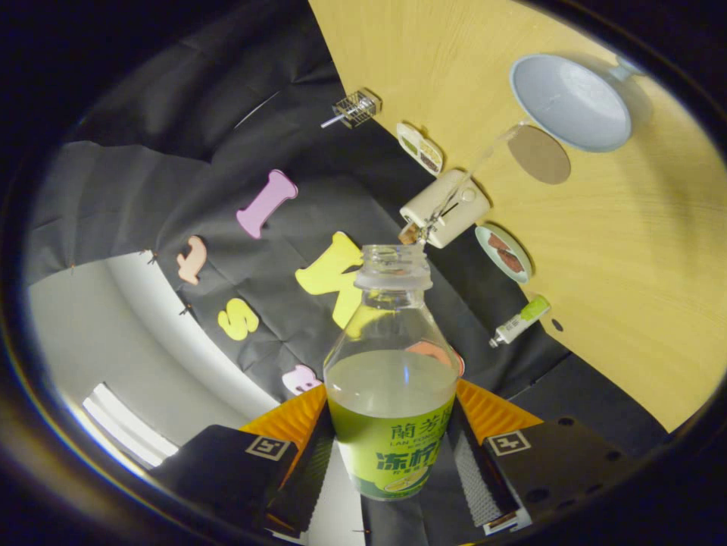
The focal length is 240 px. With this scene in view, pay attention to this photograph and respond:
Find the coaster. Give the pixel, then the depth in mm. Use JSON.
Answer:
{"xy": [538, 155], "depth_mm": 253}

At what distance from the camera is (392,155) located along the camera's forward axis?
2.363 feet

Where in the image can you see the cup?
(570, 102)

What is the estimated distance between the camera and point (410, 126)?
491 millimetres

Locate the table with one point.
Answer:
(642, 250)

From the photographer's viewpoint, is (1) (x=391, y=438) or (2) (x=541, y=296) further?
(2) (x=541, y=296)

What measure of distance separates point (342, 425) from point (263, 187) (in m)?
0.97

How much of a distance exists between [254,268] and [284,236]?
0.21 meters

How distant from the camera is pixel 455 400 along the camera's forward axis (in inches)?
3.89

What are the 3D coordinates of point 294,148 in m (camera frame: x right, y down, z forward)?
(-0.275, -0.533, 0.778)

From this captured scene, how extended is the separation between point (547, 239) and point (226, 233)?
1.15 meters

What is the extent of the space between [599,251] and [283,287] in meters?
1.00

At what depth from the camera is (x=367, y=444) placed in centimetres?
8.5

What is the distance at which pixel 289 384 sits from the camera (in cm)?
104.4

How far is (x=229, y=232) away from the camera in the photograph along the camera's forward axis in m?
0.94

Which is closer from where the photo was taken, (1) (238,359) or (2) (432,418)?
(2) (432,418)

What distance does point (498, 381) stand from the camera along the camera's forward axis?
2.687 ft

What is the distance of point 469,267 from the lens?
769mm

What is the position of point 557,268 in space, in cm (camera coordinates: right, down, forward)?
(45.8, -1.5, 44.5)

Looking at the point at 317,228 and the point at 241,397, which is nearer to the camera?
the point at 317,228
